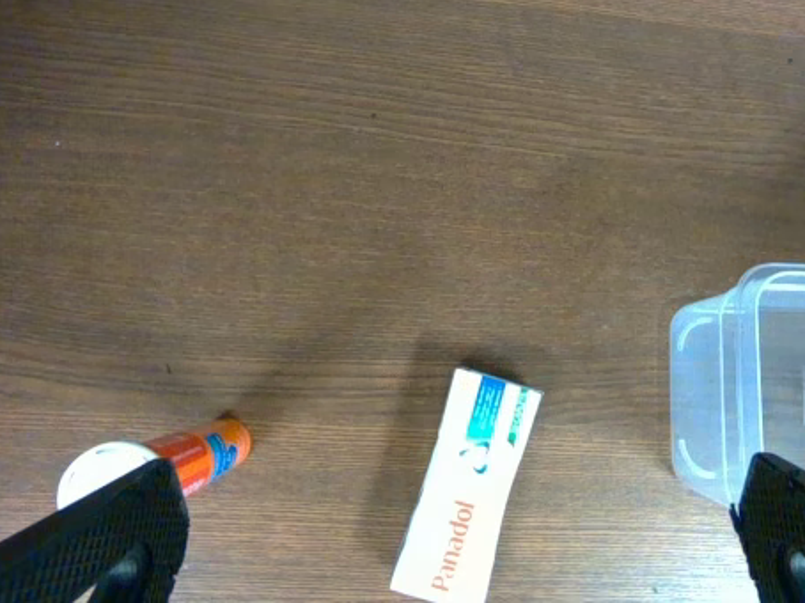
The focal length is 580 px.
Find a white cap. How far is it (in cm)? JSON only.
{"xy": [114, 458], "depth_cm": 19.2}
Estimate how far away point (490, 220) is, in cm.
36.4
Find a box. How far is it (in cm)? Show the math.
Position in the image: (444, 564)
Edges: (426, 478), (505, 502)
Apparent size = √((505 − 426)² + (502 − 478)²) = 83 px
True size ≈ 4.5 cm
Distance = focal length × true size / apparent size = 580 × 4.5 / 83 = 31.4 cm
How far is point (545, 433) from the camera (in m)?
0.347
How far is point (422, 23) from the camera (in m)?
0.380
